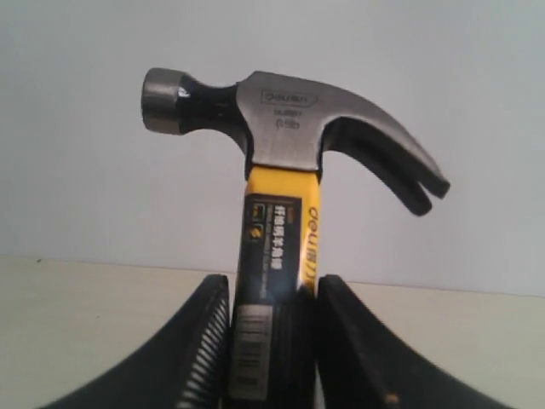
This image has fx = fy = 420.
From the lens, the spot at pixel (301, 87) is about 123 mm away.
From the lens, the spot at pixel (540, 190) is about 443 mm away.
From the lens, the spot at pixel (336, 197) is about 502 mm away.
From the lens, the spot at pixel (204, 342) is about 84 mm away.
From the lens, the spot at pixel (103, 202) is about 590 mm away.
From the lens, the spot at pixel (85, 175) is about 574 mm away.
